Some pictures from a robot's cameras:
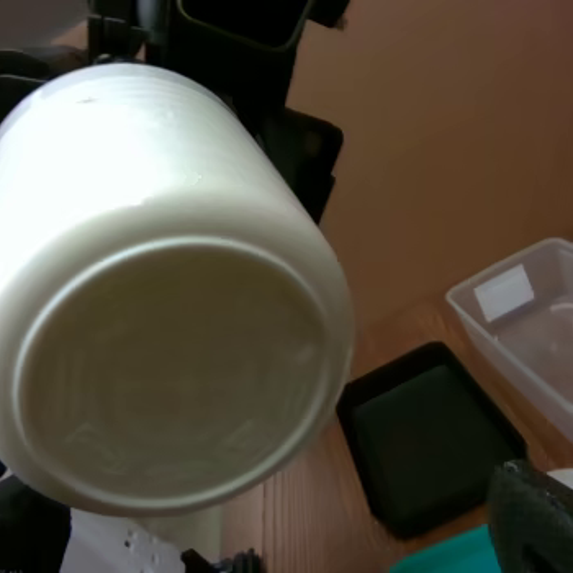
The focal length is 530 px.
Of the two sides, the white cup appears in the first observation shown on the left.
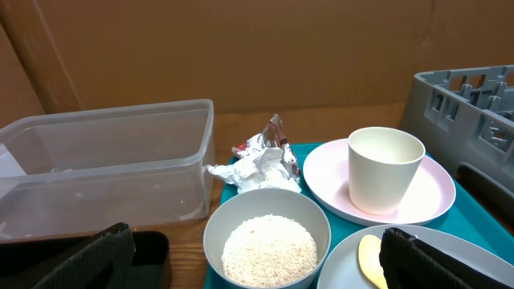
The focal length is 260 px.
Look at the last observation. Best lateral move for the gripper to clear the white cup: left.
